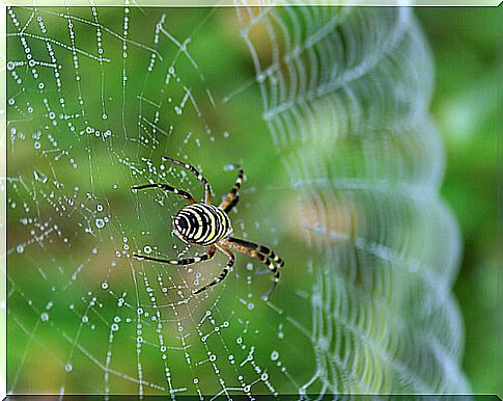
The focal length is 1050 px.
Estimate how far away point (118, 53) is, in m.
0.274
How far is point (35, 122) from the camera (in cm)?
25.2
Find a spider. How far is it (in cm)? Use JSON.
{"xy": [212, 229], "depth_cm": 22.5}
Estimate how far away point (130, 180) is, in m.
0.230
